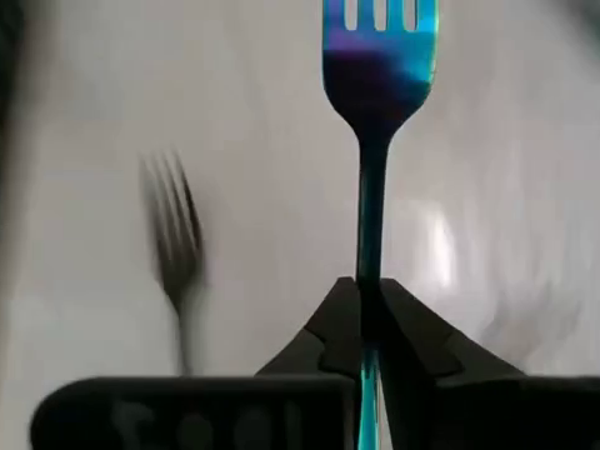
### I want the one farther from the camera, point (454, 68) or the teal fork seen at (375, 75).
point (454, 68)

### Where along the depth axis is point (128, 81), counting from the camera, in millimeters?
246

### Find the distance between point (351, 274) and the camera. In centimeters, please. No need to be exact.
22

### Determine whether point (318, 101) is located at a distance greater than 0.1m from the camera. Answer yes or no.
yes

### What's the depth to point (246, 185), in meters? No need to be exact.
0.23

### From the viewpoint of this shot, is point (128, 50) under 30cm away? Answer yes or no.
yes

